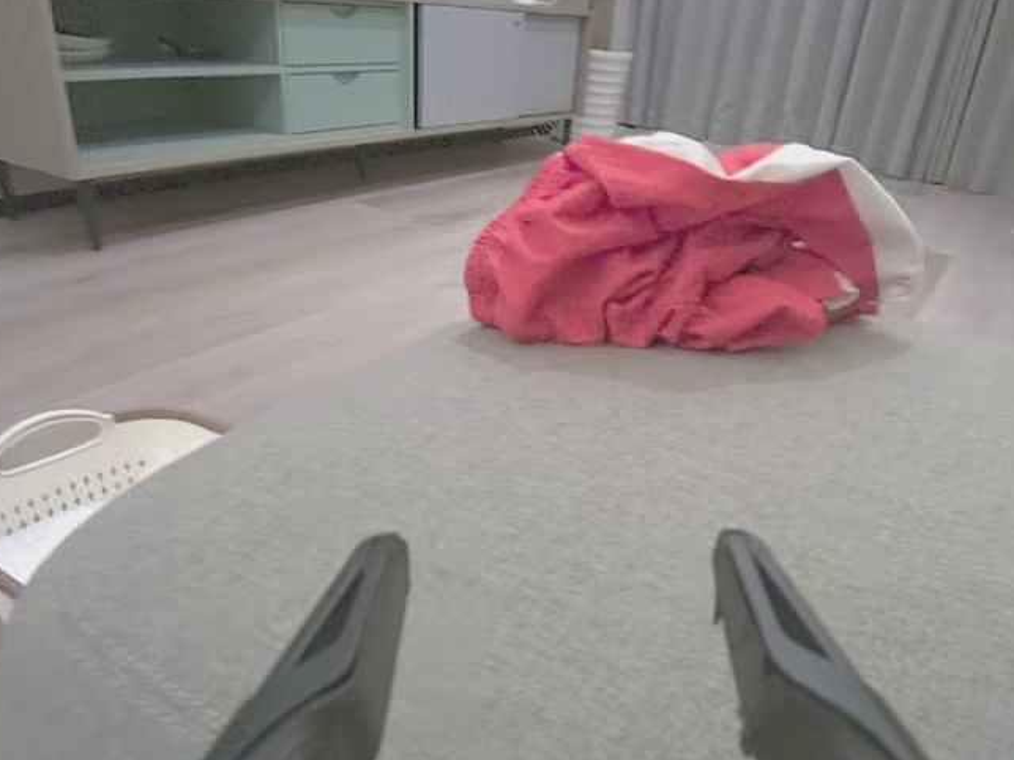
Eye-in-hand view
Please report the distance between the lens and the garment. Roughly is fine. About 40 centimeters.
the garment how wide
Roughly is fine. roughly 9 centimeters
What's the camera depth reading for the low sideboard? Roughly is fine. 176 centimeters from the camera.
